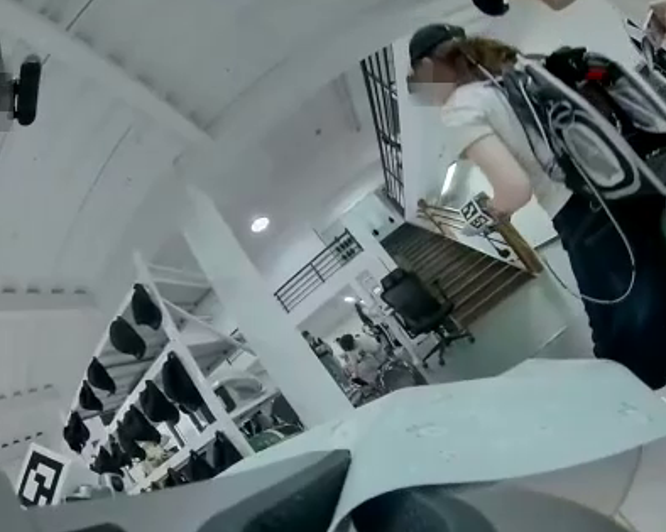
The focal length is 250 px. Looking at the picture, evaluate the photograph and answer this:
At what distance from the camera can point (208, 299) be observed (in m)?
1.767

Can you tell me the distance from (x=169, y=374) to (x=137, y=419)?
47.2 centimetres

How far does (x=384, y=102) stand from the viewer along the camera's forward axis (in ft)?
12.794

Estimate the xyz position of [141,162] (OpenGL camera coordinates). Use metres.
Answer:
(-1.434, 0.837, -1.732)

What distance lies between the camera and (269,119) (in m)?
1.888

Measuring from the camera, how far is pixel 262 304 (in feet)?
5.155

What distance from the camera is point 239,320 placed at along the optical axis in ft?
4.919

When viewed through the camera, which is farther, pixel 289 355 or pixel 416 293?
pixel 416 293

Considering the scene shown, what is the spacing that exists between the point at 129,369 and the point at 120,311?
81.6cm

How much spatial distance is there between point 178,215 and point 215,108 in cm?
84.8

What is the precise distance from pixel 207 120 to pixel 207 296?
1.345m

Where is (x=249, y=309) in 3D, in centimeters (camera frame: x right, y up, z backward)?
(-51.3, -25.4, -152.4)

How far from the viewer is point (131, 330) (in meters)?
1.164

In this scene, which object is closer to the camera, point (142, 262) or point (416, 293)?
point (142, 262)

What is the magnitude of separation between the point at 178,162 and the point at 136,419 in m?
1.861

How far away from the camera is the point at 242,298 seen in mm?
1553

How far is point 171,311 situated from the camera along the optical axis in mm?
1212

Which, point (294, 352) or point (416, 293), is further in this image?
point (416, 293)

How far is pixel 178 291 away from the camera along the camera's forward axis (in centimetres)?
150.8

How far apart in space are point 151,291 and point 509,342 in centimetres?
230.6

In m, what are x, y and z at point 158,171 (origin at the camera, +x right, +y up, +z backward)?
(-1.385, 0.808, -1.888)
